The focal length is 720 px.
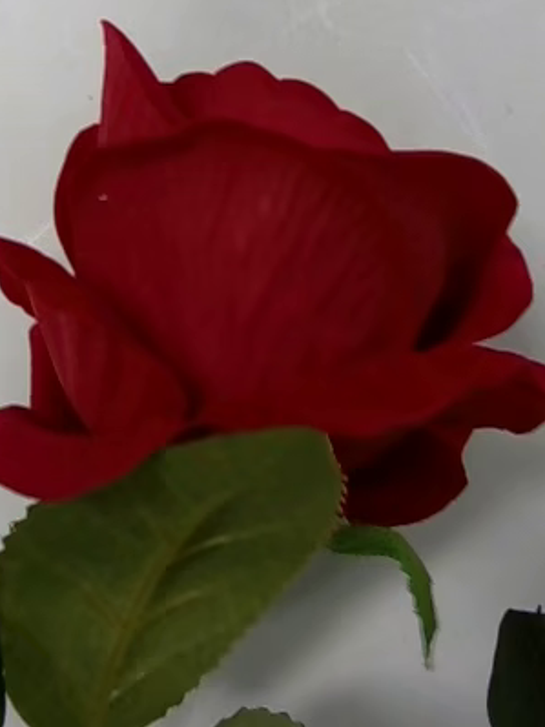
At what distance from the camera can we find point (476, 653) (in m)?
0.149

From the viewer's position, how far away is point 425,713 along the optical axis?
15.0cm

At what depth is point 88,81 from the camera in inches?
6.03

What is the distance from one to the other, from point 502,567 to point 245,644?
0.178 ft

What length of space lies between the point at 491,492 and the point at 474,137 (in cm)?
7.2

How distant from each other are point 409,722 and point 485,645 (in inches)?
0.85

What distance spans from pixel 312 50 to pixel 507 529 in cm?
10.7

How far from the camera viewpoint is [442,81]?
145 millimetres

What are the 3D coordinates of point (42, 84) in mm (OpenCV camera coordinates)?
(-52, -63, 155)

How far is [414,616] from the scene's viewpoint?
0.150m

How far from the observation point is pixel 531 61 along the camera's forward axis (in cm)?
14.3

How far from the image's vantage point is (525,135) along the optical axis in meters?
0.144

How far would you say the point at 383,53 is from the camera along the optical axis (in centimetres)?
14.6

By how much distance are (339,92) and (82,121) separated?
0.057m

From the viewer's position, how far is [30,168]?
0.510 feet

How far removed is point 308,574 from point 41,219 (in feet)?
0.313

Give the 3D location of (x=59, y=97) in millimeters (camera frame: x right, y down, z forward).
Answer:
(-48, -60, 154)

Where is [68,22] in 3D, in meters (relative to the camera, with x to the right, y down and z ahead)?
(-0.047, -0.078, 0.153)
